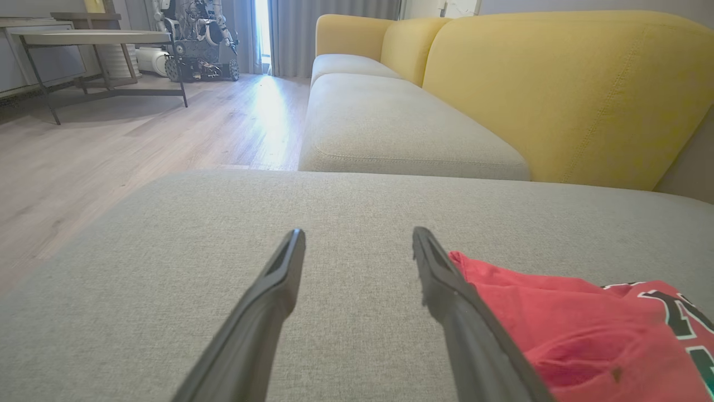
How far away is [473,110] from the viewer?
1002 millimetres

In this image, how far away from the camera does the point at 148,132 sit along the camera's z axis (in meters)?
1.487

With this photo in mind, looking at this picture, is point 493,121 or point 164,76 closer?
point 493,121

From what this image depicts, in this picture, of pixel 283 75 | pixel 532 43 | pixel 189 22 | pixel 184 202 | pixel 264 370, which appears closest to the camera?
pixel 264 370

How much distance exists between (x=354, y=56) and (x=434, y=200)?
96.37 inches

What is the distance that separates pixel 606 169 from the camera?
61.7cm

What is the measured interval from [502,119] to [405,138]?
1.317 feet

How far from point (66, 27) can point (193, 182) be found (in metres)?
2.667

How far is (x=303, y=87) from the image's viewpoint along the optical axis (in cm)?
296.1

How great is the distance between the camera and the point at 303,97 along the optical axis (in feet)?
8.297

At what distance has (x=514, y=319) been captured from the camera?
0.590 feet

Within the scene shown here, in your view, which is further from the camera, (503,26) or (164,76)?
(164,76)

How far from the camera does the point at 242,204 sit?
0.332 meters

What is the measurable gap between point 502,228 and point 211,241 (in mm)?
320

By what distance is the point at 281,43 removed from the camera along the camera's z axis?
10.601ft

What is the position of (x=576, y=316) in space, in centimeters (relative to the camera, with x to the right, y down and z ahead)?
(14.8, 7.0, 17.7)

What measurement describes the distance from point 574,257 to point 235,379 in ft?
1.129

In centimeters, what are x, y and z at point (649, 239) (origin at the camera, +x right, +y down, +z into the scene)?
(36.7, 3.5, 32.4)

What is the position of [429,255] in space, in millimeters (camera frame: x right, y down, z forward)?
(24, 14, 91)

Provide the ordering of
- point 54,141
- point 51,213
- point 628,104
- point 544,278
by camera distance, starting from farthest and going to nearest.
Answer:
point 54,141, point 51,213, point 628,104, point 544,278

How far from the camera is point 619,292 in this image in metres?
0.217

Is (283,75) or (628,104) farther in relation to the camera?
(283,75)

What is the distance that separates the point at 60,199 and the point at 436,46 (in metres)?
1.723
